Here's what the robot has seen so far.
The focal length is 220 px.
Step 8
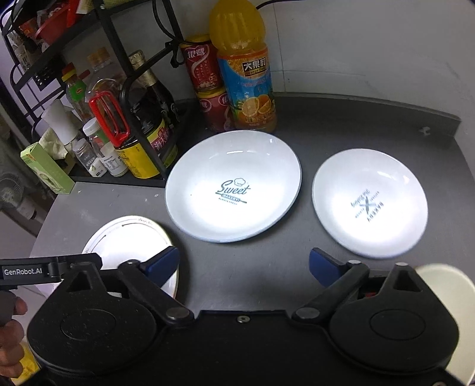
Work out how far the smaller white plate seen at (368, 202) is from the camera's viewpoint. 27.9cm
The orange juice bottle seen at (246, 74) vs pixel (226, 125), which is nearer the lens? the orange juice bottle seen at (246, 74)
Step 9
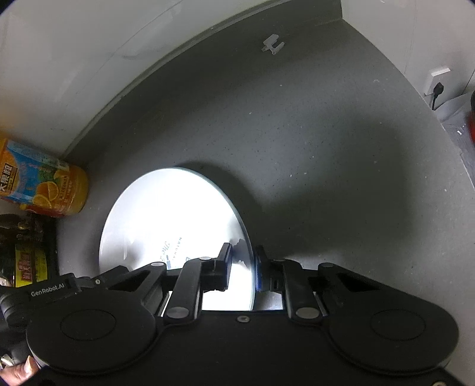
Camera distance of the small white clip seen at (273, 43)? 19.8cm
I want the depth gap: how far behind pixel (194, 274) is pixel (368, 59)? 8.1cm
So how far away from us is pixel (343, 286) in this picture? 6.7cm
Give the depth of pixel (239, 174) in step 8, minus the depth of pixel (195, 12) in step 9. 18.8cm
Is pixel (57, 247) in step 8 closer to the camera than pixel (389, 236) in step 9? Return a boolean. false
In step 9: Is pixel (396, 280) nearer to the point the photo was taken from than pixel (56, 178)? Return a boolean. true
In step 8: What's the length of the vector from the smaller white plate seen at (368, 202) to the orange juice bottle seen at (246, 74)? 25.6cm
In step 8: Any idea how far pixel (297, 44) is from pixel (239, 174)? 25.3cm
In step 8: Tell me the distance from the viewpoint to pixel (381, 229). 25.1cm
